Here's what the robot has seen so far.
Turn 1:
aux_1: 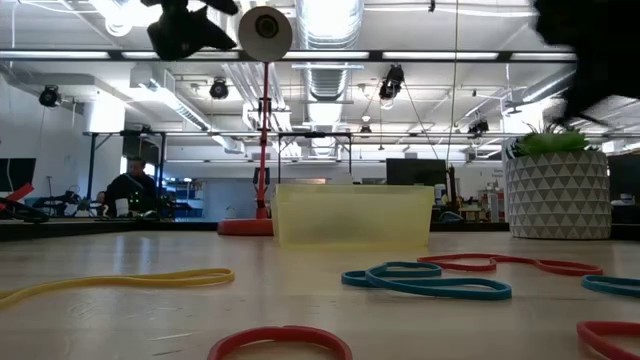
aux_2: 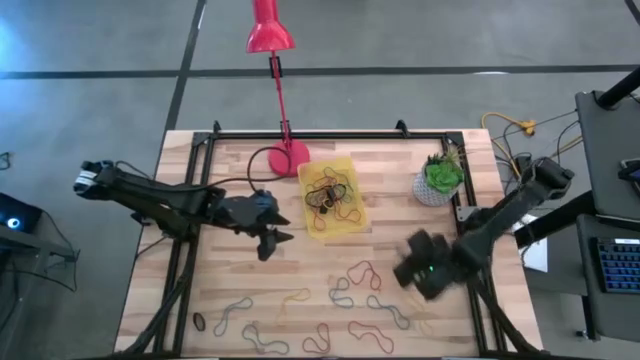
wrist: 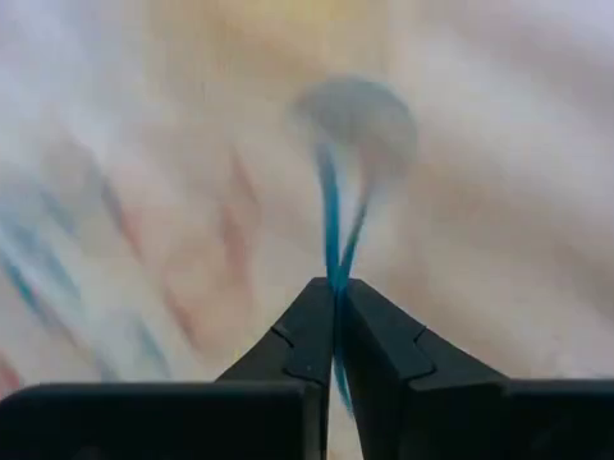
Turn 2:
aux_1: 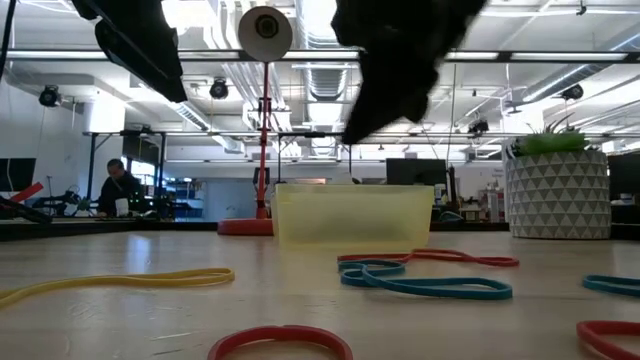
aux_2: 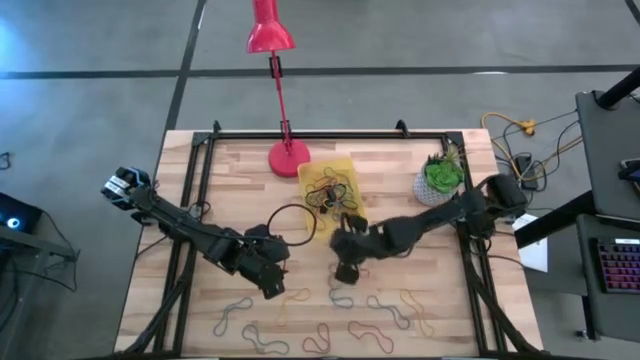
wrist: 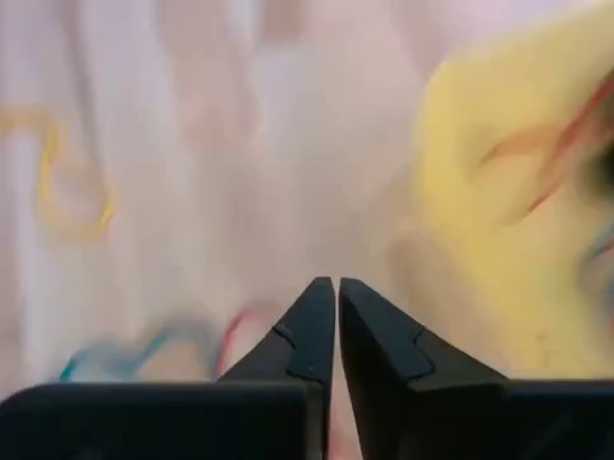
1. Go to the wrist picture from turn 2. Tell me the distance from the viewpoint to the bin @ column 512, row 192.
I'd say 8.0 inches.
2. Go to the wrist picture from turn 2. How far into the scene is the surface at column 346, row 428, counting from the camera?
7.0 inches or so.
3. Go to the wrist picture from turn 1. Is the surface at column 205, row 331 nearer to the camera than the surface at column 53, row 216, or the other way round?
Going with the surface at column 205, row 331.
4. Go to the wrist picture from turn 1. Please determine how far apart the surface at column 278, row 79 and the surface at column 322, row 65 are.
1.0 inches or so.
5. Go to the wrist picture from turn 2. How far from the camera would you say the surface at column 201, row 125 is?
8.6 inches, roughly.
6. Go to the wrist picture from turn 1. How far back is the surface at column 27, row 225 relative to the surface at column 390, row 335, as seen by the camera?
By about 7.1 inches.
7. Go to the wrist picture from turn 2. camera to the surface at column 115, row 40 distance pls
About 9.3 inches.
